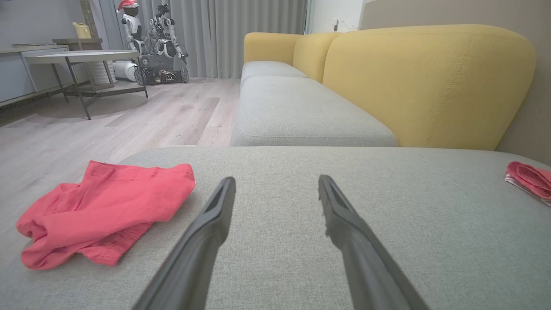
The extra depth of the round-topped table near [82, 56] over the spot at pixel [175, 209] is 120 cm.
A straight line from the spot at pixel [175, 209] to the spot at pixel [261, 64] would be 230 cm long.
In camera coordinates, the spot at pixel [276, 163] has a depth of 41 cm.
